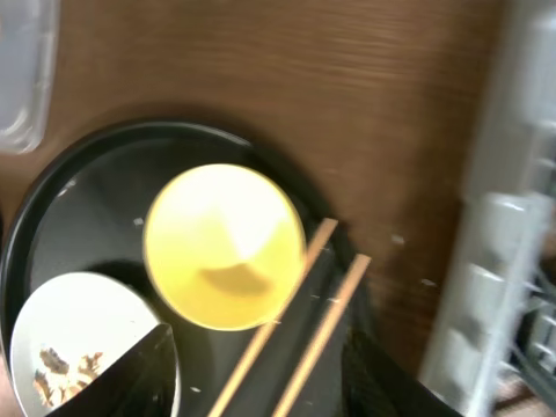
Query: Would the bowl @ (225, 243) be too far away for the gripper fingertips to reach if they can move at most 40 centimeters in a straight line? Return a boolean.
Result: False
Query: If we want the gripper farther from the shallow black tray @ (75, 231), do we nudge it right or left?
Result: Right
